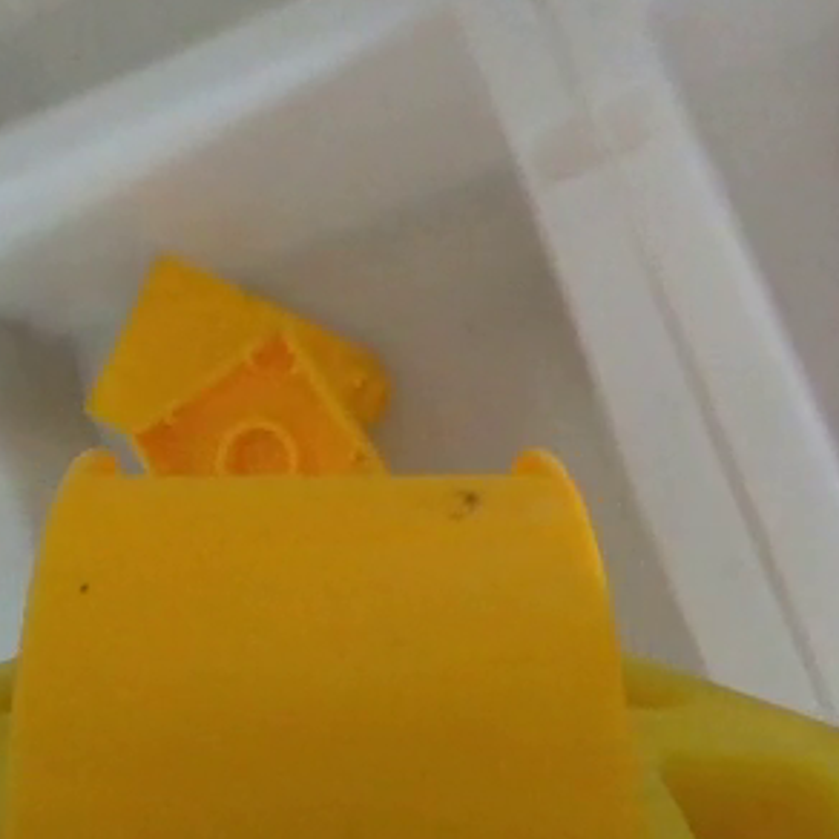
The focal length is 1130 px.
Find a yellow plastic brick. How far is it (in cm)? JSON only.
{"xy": [317, 725], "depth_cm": 5.7}
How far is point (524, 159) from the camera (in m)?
0.140
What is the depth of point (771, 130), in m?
0.204
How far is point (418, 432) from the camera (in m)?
0.215
